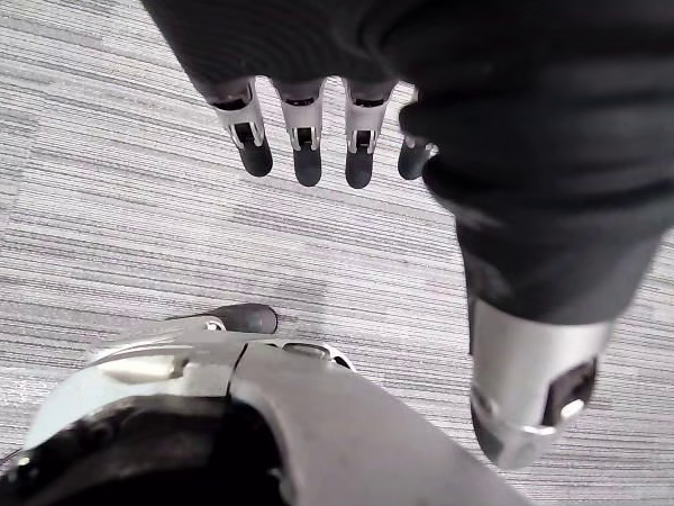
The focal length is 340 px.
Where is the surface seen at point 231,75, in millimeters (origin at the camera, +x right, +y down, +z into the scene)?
(-26, -44, 87)

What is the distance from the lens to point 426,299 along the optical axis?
2.112ft

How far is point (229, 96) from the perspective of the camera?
0.107 metres

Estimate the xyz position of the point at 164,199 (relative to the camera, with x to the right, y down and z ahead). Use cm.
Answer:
(-28.0, -8.7, 56.3)

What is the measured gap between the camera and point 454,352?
64.2 cm

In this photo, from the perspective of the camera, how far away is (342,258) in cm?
61.8

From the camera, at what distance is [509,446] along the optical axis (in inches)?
3.72

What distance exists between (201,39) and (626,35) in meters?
0.071

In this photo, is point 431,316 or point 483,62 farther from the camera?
point 431,316

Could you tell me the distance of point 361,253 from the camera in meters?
0.627

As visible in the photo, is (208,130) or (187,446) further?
(208,130)

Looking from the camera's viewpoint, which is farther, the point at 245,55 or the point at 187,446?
the point at 187,446

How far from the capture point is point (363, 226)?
63.5 cm

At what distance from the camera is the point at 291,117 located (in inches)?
5.33

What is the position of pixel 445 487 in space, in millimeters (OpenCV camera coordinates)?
(27, 59, 83)

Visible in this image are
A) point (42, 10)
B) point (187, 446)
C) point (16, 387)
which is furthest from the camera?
point (42, 10)

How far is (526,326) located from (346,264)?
55.2 cm

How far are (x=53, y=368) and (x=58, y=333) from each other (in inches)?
1.97

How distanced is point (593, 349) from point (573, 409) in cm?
2.0

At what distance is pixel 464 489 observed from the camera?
0.273ft

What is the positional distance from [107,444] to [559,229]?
12.7cm

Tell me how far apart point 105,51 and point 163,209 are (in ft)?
0.895

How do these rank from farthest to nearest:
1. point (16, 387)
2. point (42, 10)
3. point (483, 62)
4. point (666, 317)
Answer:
point (666, 317)
point (42, 10)
point (16, 387)
point (483, 62)
